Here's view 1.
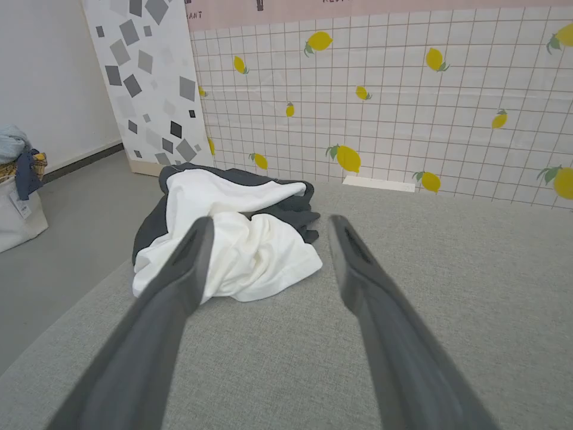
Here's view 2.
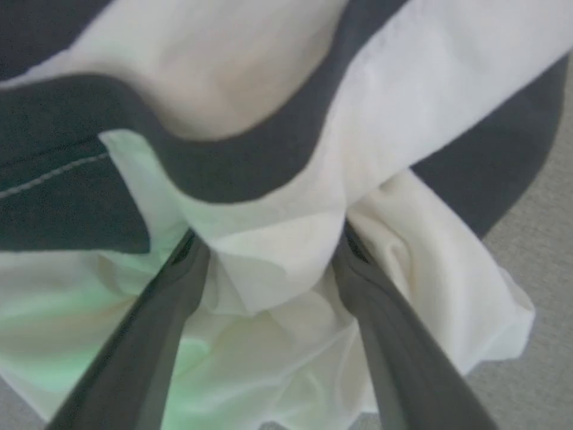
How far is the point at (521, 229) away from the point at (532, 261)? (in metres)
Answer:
0.014 m
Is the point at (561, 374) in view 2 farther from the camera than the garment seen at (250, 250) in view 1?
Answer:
no
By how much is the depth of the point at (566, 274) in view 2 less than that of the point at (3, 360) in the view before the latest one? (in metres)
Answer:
0.525 m
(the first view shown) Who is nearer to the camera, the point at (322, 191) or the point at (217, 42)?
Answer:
the point at (322, 191)
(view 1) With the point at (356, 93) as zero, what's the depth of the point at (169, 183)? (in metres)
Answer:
-0.574 m
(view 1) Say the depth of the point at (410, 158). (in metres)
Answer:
0.955 m
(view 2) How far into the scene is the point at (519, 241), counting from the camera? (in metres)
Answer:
0.122 m
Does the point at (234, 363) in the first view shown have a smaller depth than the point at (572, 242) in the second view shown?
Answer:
no
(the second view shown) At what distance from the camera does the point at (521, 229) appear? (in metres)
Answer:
0.122 m
